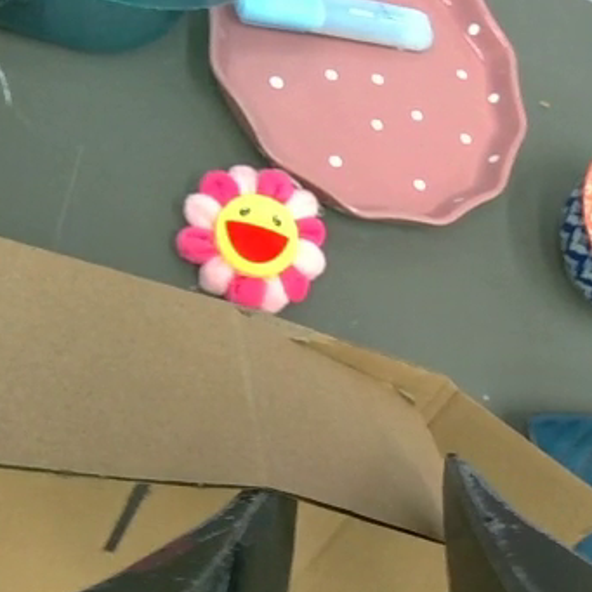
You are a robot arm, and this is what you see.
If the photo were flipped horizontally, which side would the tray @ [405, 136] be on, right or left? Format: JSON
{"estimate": "left"}
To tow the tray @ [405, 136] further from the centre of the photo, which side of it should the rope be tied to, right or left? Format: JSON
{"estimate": "right"}
